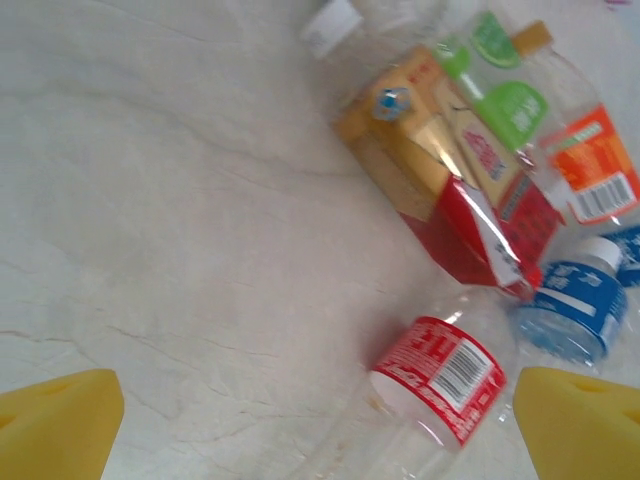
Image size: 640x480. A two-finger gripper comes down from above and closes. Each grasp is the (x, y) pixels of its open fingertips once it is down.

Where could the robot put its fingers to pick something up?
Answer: [[378, 432], [474, 331]]

